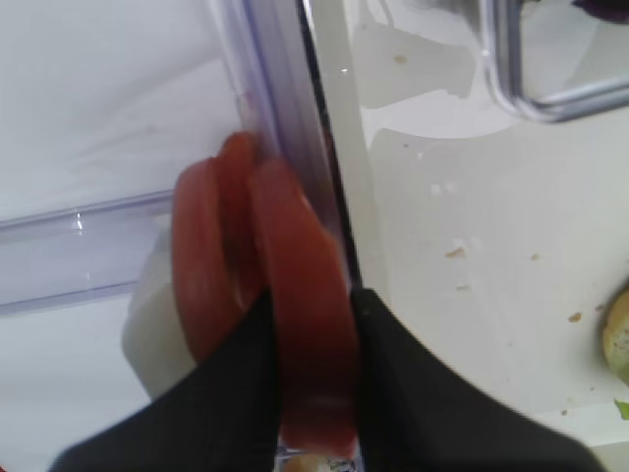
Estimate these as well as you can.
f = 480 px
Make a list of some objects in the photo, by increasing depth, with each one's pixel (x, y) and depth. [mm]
metal rack: [500, 20], 74 mm
clear plastic container: [80, 253], 158 mm

